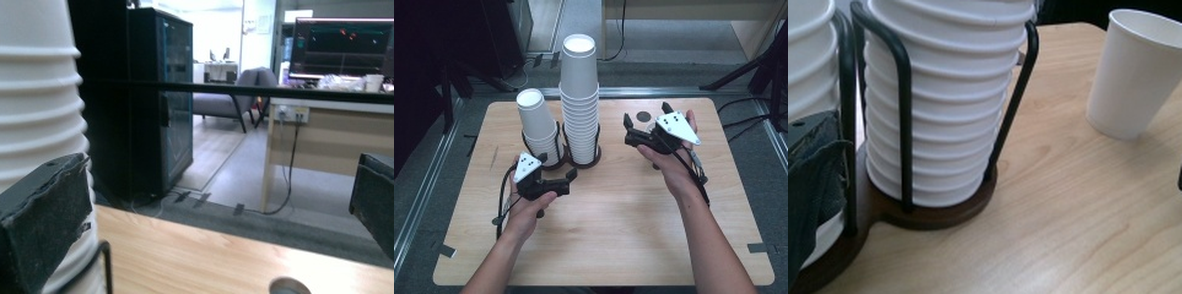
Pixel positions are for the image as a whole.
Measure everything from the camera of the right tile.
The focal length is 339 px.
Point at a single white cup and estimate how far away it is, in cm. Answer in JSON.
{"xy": [1142, 73], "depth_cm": 29.5}
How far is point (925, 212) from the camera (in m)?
0.22
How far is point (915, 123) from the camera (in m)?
0.18
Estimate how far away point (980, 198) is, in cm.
23.8
